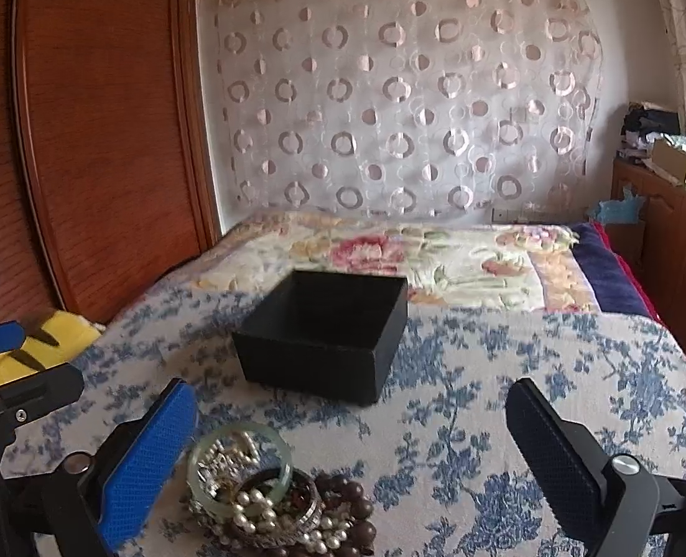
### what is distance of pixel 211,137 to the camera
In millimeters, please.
2264 mm

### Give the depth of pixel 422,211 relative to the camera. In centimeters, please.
218.6 cm

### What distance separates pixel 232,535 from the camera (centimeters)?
18.7 cm

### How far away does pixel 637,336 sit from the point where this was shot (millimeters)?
322 mm

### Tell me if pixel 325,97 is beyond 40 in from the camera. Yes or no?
yes

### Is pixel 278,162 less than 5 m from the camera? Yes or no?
yes

